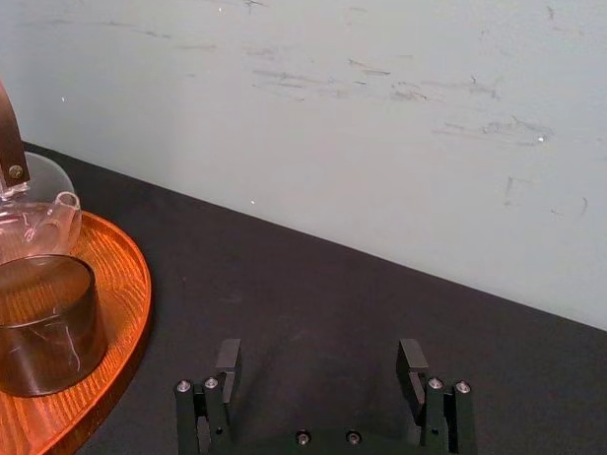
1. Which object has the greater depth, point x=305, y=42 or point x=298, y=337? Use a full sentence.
When point x=305, y=42 and point x=298, y=337 are compared by camera distance, the farther is point x=305, y=42.
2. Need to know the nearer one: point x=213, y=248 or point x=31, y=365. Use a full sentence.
Depth-wise, of point x=213, y=248 and point x=31, y=365, the nearer is point x=31, y=365.
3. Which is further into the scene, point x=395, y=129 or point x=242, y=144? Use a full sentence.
Between point x=395, y=129 and point x=242, y=144, the more distant from the lens is point x=242, y=144.
